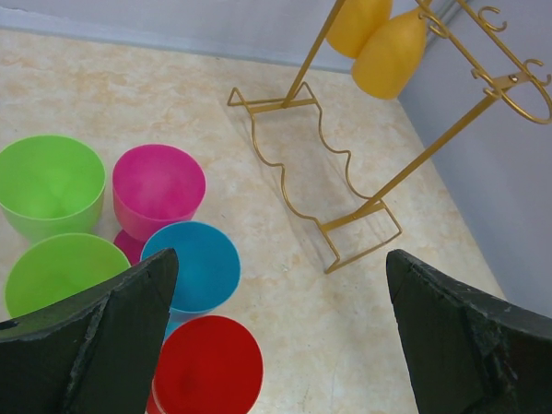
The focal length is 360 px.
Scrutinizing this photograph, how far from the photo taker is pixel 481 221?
756mm

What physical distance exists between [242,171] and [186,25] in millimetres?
309

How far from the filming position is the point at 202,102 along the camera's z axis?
0.63m

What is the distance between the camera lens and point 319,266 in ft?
1.82

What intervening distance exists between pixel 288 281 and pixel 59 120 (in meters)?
0.40

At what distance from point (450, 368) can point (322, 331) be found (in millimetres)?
431

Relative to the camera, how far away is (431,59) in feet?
2.85

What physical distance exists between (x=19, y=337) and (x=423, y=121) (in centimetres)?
94.2

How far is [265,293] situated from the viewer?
1.631 ft

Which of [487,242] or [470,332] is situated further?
[487,242]

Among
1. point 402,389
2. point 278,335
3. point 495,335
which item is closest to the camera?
point 495,335

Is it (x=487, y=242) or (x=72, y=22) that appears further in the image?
(x=487, y=242)

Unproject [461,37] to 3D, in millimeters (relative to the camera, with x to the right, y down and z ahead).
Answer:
(413, -378, 796)

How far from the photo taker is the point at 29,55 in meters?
0.54

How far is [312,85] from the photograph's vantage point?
0.78 meters

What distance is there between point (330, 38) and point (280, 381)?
48.1 centimetres

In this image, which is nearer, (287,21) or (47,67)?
(47,67)

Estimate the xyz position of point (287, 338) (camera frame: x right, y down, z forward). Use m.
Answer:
(0.015, 0.176, 0.477)

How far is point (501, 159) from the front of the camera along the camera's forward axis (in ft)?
2.40

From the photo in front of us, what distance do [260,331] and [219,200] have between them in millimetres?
198

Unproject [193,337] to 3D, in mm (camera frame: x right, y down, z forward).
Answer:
(-66, 104, 285)

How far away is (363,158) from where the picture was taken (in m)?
0.72

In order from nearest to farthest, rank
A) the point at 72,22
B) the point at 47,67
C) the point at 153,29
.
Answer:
the point at 47,67, the point at 72,22, the point at 153,29
